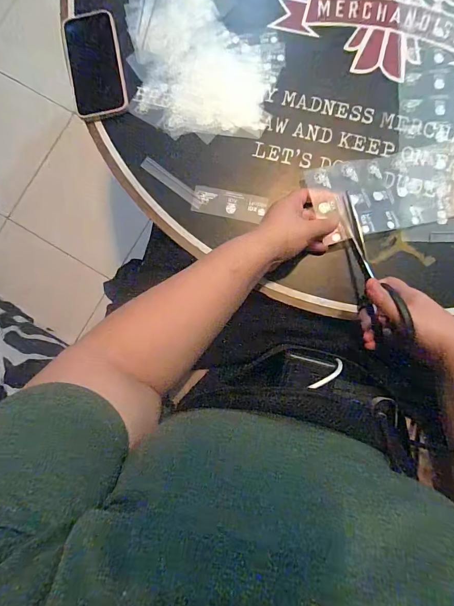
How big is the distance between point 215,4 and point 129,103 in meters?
0.192

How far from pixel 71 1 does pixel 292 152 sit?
398 mm

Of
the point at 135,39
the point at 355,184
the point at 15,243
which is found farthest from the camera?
the point at 15,243

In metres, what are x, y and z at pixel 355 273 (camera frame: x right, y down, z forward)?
(0.172, -0.040, 0.442)

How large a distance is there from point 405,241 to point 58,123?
109.3 centimetres

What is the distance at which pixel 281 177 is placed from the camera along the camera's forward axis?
456 millimetres

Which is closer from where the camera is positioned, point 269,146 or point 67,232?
point 269,146

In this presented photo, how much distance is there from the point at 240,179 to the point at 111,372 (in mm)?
309

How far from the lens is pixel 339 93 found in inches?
17.98

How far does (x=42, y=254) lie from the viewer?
1.128m

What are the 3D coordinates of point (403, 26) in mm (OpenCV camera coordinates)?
(248, -388, 456)

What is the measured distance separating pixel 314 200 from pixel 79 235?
978 millimetres

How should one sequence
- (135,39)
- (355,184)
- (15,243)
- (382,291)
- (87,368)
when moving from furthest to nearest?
1. (15,243)
2. (135,39)
3. (355,184)
4. (382,291)
5. (87,368)

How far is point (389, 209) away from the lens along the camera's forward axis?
43.2 centimetres

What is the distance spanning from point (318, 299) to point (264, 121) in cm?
25.9

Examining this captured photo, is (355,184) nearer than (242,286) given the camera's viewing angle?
No

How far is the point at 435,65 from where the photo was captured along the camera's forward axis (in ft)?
1.478

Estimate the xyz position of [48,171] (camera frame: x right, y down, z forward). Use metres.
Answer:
(-0.583, -0.430, 1.092)

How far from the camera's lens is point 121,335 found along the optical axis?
319 mm

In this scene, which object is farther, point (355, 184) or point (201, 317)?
point (355, 184)

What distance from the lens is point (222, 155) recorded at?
0.466 meters

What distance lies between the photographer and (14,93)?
122.9 centimetres

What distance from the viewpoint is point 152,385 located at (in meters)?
0.325
